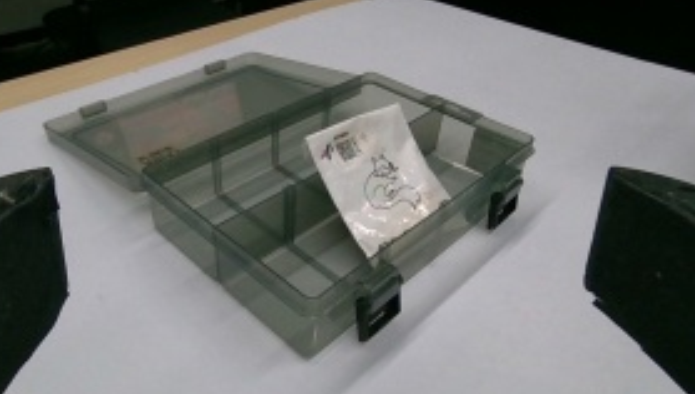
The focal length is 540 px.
Relative to the camera, pixel (227, 275) sits at a depth of 10.1 in.
Ranking pixel (549, 263) and pixel (337, 33) by depth, the farther comes out as pixel (337, 33).
Pixel (429, 183) lies at roughly 12.9 in from the camera.
Pixel (576, 332) appears at a camera distance of 10.7 in.
